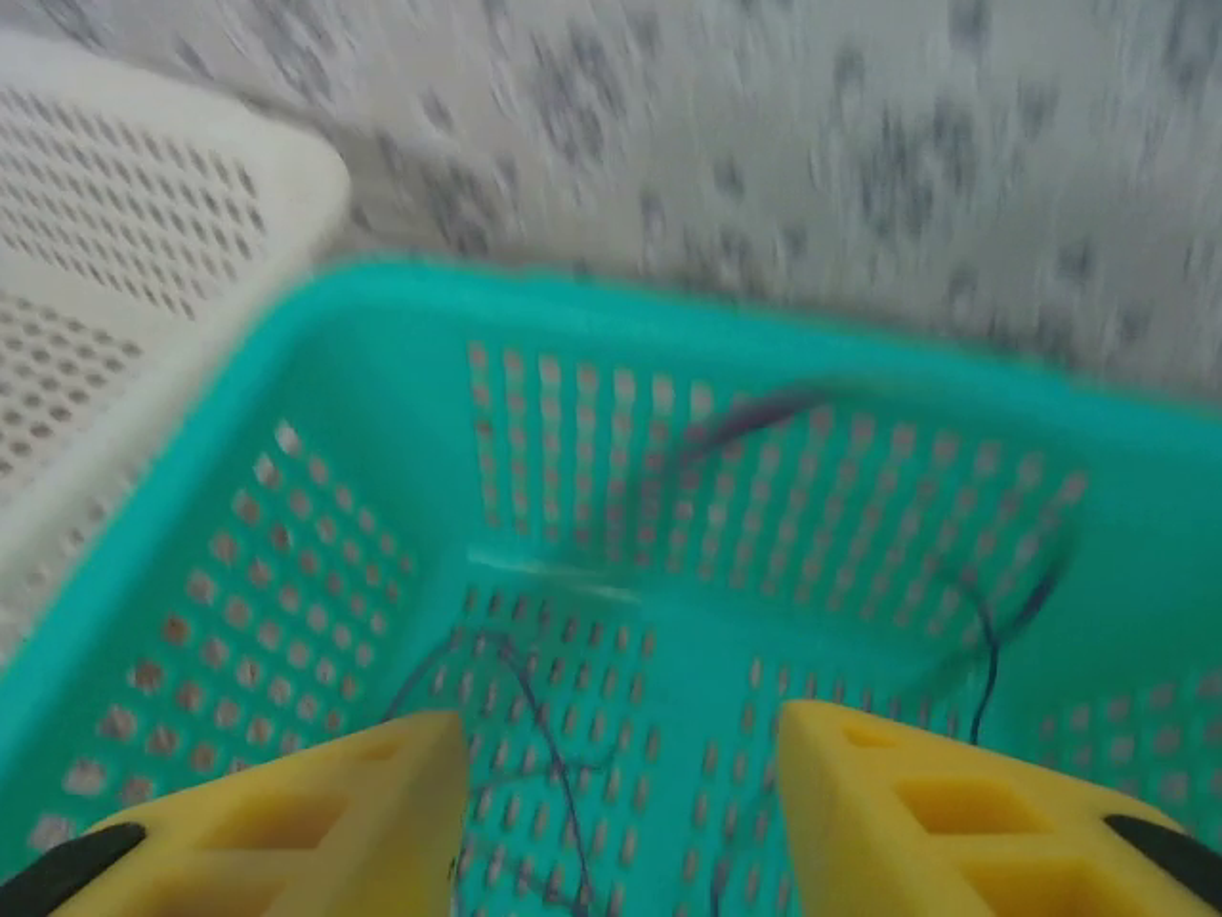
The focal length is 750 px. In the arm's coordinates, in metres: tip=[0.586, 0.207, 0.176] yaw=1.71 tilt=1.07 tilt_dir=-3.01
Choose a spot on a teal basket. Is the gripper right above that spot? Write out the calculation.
Teal basket: at (426, 457)
Going straight down, the gripper lands at: (621, 881)
Offset right in the image ≈ -0.057 m
Offset up in the image ≈ 0.110 m
Image right, in the arm's axes = (cos(yaw), sin(yaw)) = (cos(1.71), sin(1.71)) = (-0.139, 0.990)
Image up, in the arm's axes = (-sin(yaw), cos(yaw)) = (-0.990, -0.139)
Move = offset right · image right + offset up · image up = -0.057 · (-0.139, 0.990) + 0.110 · (-0.990, -0.139) = (-0.101, -0.072) m
Target = tip + move = (0.586, 0.207) + (-0.101, -0.072) = (0.485, 0.135) m
Length of the move = √((-0.101)² + (-0.072)²) = 0.124 m
Lined up (within 0.02 m)? 0.124 ≥ 0.02, so no
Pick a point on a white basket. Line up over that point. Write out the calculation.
White basket: at (163, 209)
Going straight down, the gripper lands at: (621, 881)
Offset right in the image ≈ -0.163 m
Offset up in the image ≈ 0.210 m
Image right, in the arm's axes = (cos(yaw), sin(yaw)) = (cos(1.71), sin(1.71)) = (-0.139, 0.990)
Image up, in the arm's axes = (-sin(yaw), cos(yaw)) = (-0.990, -0.139)
Move = offset right · image right + offset up · image up = -0.163 · (-0.139, 0.990) + 0.210 · (-0.990, -0.139) = (-0.185, -0.191) m
Target = tip + move = (0.586, 0.207) + (-0.185, -0.191) = (0.401, 0.016) m
Length of the move = √((-0.185)² + (-0.191)²) = 0.266 m
Lined up to begin with (within 0.02 m)? 0.266 ≥ 0.02, so no
